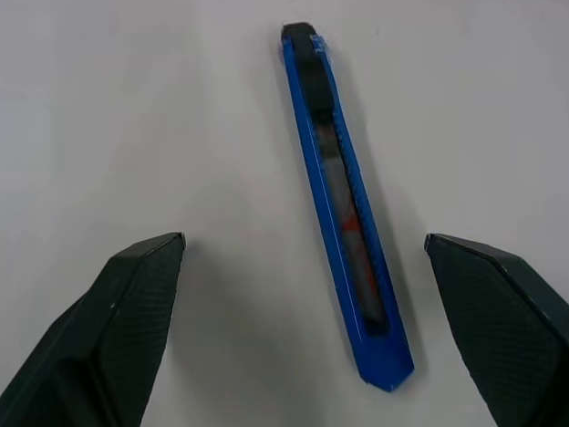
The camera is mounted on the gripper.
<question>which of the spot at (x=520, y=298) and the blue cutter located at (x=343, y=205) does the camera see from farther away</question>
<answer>The blue cutter located at (x=343, y=205)</answer>
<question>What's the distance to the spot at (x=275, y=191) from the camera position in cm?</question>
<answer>11.3 centimeters</answer>
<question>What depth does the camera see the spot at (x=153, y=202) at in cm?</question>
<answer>11.0 centimeters</answer>
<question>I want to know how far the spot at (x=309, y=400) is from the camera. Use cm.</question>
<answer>9.6 centimeters</answer>
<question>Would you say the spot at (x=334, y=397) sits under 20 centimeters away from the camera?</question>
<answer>Yes</answer>
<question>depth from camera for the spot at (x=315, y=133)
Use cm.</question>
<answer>11.6 centimeters</answer>
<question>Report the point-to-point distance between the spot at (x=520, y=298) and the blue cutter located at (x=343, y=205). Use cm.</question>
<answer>5.3 centimeters</answer>
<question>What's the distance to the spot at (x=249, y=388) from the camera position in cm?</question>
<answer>9.6 centimeters</answer>
